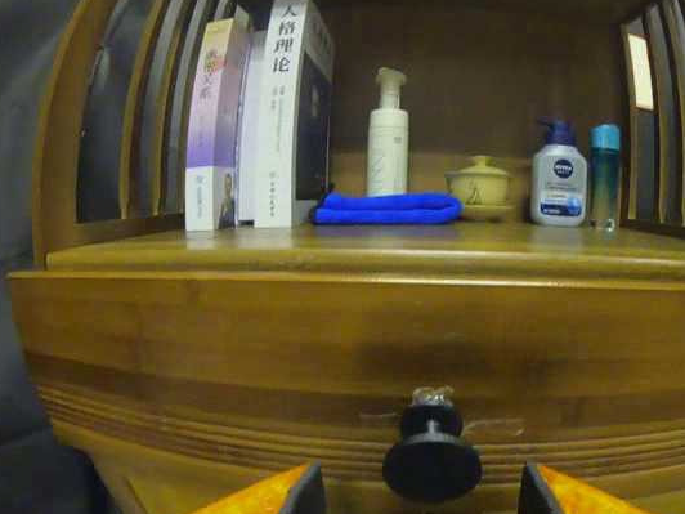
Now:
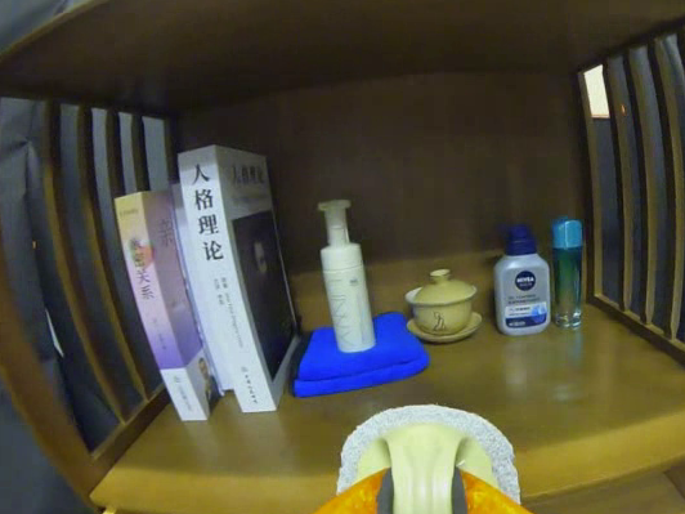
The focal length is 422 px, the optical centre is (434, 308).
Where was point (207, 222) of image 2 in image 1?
[284, 43]
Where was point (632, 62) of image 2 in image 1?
[665, 5]
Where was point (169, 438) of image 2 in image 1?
[165, 239]
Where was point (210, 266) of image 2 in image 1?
[274, 76]
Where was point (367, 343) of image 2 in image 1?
[399, 192]
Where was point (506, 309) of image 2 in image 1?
[542, 195]
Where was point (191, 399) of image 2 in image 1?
[204, 206]
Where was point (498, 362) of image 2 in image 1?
[529, 239]
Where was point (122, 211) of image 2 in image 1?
[210, 32]
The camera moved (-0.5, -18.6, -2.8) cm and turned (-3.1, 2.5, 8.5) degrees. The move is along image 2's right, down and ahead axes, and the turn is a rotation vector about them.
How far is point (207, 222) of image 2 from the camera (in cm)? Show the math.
In image 1: (284, 43)
Lens distortion: too large to triangulate
Depth ≈ 30.2 cm
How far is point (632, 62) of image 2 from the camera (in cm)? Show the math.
In image 1: (665, 5)
Lens distortion: too large to triangulate
Depth ≈ 32.6 cm
